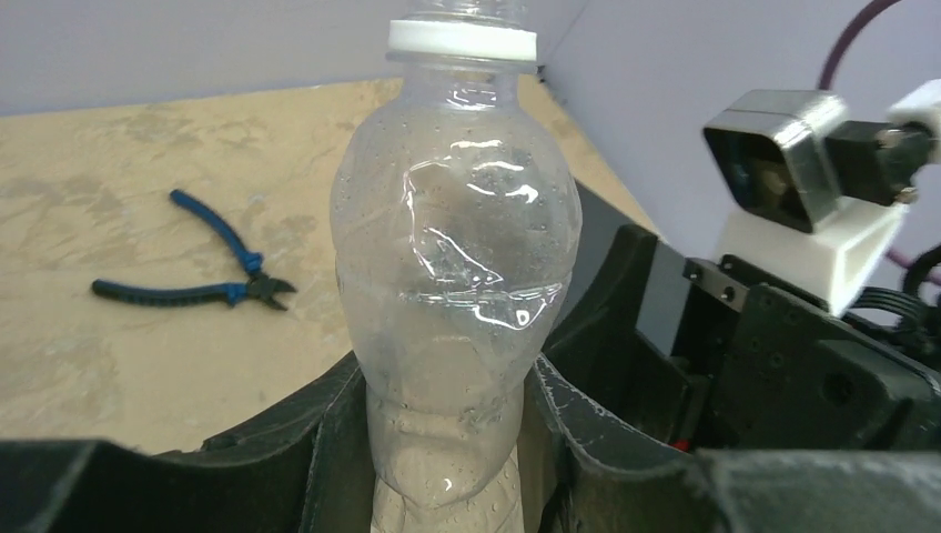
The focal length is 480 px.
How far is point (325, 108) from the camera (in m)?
0.595
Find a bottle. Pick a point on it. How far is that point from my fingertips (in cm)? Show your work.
Where the fingertips would meet: at (452, 348), depth ≈ 14.8 cm
Bottle: at (455, 211), depth ≈ 9.2 cm
Forward = object depth - fingertip depth = 9.2 - 14.8 = -5.6 cm
Right of the fingertips ≈ 0.3 cm
Down from the fingertips ≈ -3.5 cm
Distance = √(forward² + right² + down²) = √((-5.6)² + 0.3² + (-3.5)²) = 6.6 cm
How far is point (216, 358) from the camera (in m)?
0.402
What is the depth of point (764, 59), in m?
0.648
